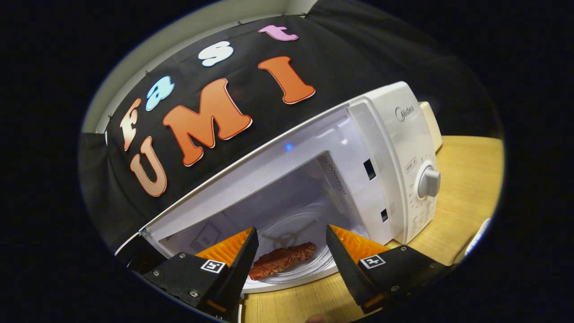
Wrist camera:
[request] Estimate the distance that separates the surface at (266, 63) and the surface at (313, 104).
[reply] 0.334 meters
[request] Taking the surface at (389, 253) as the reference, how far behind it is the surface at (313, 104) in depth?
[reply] 0.526 meters
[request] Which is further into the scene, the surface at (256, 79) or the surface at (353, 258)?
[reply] the surface at (256, 79)
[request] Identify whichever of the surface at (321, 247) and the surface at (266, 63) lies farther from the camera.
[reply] the surface at (266, 63)
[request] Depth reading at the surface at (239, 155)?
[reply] 0.567 meters
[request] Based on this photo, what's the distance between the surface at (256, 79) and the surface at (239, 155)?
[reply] 0.397 meters
